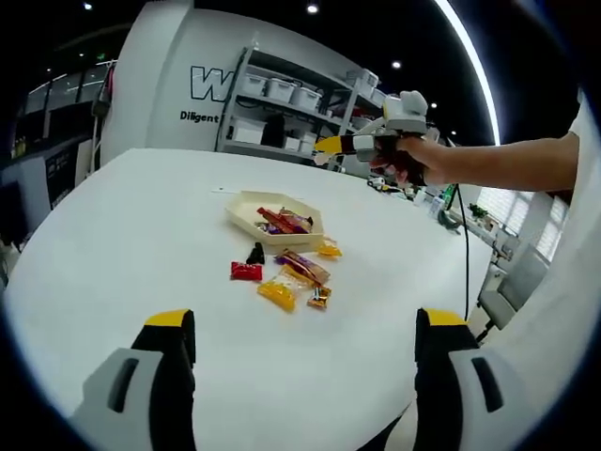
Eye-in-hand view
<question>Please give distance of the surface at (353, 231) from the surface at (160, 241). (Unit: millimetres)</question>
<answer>452 mm</answer>
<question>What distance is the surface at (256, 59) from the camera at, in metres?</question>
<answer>1.723 m</answer>
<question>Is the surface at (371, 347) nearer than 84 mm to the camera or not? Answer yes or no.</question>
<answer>no</answer>
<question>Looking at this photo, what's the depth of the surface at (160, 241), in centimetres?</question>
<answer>26.1 cm</answer>
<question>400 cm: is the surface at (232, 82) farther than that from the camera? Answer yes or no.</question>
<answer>no</answer>
